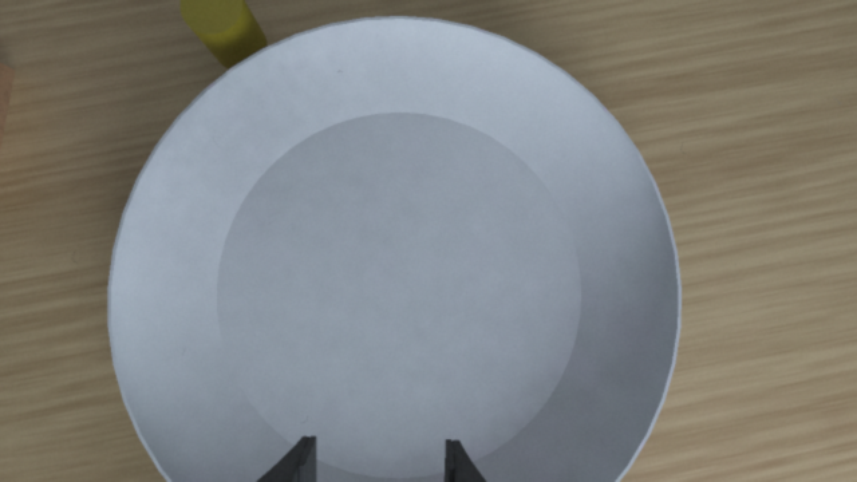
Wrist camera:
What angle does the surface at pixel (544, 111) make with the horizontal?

about 34°

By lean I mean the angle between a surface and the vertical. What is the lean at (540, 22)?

about 90°

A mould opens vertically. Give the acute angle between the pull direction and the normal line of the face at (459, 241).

about 0°

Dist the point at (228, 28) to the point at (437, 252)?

about 0.12 m

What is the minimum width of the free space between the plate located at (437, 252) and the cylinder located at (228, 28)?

about 0.01 m

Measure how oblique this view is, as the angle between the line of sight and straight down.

about 6°

